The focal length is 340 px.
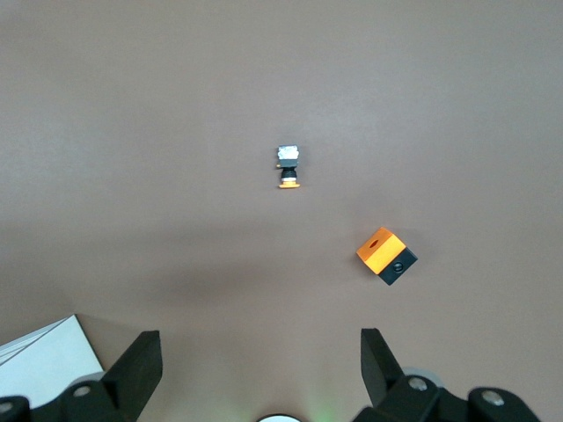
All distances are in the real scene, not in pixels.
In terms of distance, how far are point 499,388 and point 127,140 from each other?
909 millimetres

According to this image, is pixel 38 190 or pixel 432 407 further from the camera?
pixel 38 190

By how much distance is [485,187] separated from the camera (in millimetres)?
649

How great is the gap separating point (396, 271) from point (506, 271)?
257 mm

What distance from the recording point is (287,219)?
2.176ft

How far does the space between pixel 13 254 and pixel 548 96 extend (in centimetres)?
107.6

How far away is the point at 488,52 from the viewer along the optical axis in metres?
0.614

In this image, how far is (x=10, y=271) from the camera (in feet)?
2.238

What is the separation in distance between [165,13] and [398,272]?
625 mm

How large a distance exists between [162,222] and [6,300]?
36.6 cm

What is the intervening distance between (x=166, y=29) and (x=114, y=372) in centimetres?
65.2

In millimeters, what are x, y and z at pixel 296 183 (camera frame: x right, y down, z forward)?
(24, -56, 652)

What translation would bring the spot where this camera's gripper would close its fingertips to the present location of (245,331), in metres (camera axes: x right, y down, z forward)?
(-0.067, 0.186, 0.534)

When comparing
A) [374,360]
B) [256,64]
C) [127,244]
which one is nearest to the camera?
[374,360]

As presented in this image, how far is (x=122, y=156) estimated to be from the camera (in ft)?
2.131

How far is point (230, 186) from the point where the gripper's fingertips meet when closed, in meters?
0.512

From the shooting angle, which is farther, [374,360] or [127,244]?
[127,244]

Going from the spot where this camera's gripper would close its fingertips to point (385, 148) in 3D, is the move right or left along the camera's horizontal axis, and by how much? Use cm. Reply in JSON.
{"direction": "right", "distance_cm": 20.3}

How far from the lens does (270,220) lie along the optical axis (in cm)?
66.4

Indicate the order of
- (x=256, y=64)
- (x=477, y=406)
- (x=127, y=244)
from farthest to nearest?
(x=127, y=244), (x=256, y=64), (x=477, y=406)

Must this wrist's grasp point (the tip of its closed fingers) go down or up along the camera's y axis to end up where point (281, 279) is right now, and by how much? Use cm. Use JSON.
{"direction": "down", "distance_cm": 7.4}

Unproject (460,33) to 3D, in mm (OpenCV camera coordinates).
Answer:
(320, -324, 610)

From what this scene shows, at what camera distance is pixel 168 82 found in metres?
0.629

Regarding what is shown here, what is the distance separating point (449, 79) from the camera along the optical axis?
2.040ft

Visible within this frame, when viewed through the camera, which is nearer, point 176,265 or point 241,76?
point 241,76

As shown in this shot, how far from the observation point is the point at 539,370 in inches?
27.63

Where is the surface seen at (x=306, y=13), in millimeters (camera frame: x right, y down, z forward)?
(41, -358, 608)
